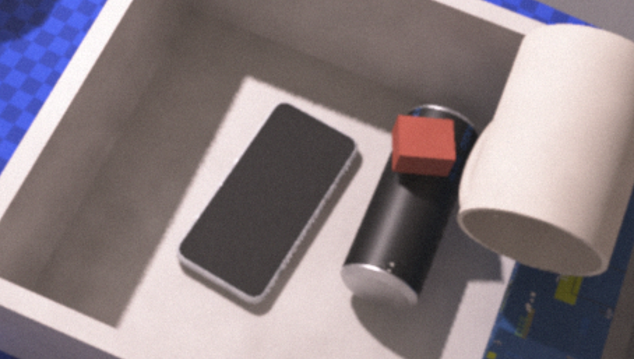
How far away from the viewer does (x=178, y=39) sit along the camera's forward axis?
77.8cm

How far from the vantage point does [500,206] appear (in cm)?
55.4

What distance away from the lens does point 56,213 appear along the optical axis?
26.54 inches

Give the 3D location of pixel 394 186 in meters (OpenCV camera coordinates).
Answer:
(0.050, 0.004, 0.689)

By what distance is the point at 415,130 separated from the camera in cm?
67.7

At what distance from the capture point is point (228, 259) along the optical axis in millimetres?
697

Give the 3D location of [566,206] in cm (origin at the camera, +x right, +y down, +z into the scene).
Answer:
(12.8, 1.4, 54.7)

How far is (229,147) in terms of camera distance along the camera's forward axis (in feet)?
2.443

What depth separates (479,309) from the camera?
2.331ft

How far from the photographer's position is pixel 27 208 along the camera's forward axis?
0.618m

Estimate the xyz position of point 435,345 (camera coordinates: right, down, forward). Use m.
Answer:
(0.077, 0.109, 0.697)

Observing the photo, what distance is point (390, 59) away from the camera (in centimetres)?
74.7
